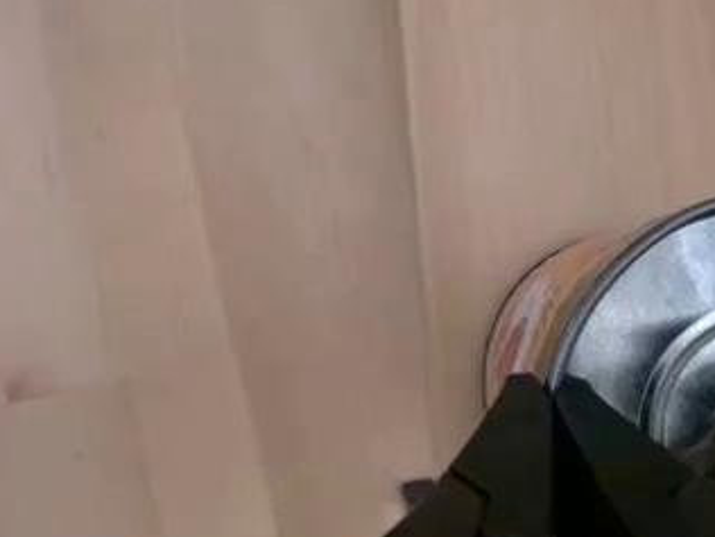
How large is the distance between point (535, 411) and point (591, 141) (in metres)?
0.12

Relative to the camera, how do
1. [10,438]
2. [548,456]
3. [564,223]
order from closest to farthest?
[548,456]
[564,223]
[10,438]

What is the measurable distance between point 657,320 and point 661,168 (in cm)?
8.6

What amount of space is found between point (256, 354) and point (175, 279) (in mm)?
47

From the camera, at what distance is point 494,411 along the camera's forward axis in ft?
0.30

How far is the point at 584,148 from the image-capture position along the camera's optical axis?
0.19m

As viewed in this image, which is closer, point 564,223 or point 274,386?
point 564,223

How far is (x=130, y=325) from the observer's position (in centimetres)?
33.6

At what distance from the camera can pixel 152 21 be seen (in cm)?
33.8

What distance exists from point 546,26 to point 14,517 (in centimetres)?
29.3

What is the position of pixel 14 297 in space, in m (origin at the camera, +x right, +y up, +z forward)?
(-0.141, -0.013, 0.335)

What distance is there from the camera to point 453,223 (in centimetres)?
19.2

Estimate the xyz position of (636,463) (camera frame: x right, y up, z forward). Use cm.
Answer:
(2.9, -2.0, 7.3)

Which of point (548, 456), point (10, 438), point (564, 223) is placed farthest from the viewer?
point (10, 438)

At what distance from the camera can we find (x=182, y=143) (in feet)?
1.11

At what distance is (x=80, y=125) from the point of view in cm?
33.7

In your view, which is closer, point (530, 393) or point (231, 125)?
point (530, 393)

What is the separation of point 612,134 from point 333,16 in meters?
0.18

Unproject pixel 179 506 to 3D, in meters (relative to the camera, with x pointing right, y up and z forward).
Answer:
(-0.075, -0.104, 0.335)

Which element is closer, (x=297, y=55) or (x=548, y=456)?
(x=548, y=456)

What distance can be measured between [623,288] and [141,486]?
0.881ft

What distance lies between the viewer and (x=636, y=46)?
0.632ft

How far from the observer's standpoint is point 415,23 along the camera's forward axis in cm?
19.3
